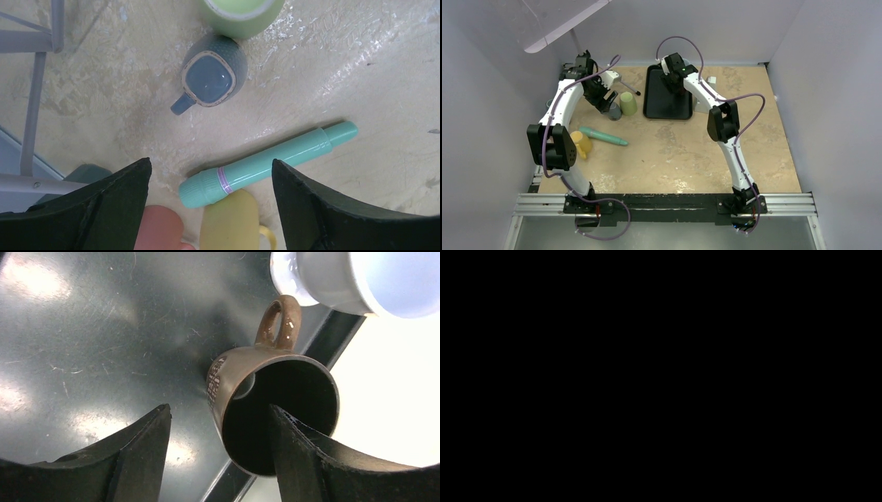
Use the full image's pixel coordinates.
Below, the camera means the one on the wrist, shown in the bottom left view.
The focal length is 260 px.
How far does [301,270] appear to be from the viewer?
0.511ft

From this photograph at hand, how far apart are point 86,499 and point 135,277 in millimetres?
151

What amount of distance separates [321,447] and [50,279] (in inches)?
7.08

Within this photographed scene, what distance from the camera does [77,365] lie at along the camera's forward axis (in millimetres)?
177

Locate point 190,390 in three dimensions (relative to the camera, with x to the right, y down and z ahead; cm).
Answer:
(-2.3, 1.1, 20.4)

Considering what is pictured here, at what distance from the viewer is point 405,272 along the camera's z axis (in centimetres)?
14.8

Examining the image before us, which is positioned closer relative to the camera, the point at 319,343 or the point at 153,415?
the point at 153,415

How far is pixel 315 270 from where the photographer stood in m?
0.14

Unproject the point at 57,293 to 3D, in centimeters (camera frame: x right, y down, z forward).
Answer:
(-10.4, -5.3, 16.3)

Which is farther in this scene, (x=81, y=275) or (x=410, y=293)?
(x=81, y=275)

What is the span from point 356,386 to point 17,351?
0.921 ft

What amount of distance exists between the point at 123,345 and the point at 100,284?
0.04 metres

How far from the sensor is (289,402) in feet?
0.56

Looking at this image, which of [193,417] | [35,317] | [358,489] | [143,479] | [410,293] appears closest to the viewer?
[358,489]

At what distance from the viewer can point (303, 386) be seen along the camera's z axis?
0.16 meters

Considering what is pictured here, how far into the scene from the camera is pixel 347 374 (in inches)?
9.53

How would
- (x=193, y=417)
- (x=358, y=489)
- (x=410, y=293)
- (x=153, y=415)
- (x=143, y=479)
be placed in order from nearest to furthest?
(x=358, y=489) → (x=143, y=479) → (x=153, y=415) → (x=410, y=293) → (x=193, y=417)

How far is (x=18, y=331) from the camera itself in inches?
6.39

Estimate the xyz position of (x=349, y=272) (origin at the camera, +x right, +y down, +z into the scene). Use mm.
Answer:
(57, -46, 112)

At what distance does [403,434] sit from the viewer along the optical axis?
0.938ft

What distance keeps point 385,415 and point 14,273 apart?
13.35 inches

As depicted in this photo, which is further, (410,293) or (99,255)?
(99,255)

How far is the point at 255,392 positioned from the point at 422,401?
0.21 meters
